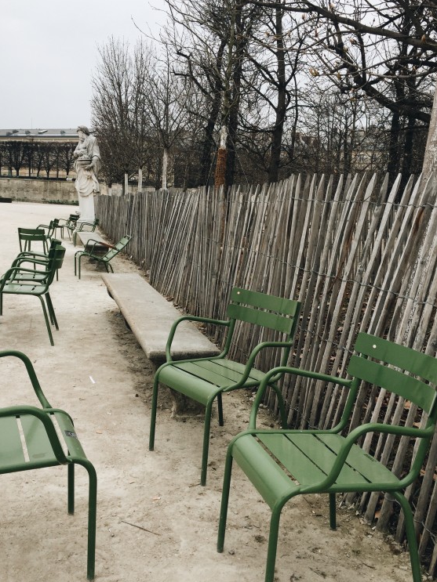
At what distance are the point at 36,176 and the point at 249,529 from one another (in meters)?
68.1

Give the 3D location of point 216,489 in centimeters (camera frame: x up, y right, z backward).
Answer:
(-110, -1, -305)

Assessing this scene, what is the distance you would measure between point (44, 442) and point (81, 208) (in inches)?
658

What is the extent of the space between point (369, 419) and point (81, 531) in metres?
1.56

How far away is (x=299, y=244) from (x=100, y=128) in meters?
31.0

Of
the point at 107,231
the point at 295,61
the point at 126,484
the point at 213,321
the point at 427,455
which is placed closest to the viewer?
the point at 427,455

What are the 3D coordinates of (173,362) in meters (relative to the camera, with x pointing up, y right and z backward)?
(-0.45, -0.28, -3.47)

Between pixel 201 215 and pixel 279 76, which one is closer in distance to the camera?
pixel 201 215

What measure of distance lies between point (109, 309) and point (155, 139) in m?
19.2

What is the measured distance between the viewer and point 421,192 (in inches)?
106

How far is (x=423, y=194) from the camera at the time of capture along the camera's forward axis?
2670 millimetres

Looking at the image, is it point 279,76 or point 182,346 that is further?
point 279,76

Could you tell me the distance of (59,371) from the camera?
4.80 metres

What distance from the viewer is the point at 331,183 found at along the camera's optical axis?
3.52 meters

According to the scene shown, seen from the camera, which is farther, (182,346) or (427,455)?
(182,346)

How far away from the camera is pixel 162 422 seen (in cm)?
387

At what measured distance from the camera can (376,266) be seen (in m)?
3.75

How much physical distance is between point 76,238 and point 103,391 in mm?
11537

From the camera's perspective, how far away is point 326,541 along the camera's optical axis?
2633mm

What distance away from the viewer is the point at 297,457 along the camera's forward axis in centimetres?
224

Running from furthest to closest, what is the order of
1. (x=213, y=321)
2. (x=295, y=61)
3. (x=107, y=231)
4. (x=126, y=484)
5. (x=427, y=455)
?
(x=107, y=231)
(x=295, y=61)
(x=213, y=321)
(x=126, y=484)
(x=427, y=455)

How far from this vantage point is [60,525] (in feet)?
8.64

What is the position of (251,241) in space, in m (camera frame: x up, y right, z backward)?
(0.44, 0.29, -4.84)
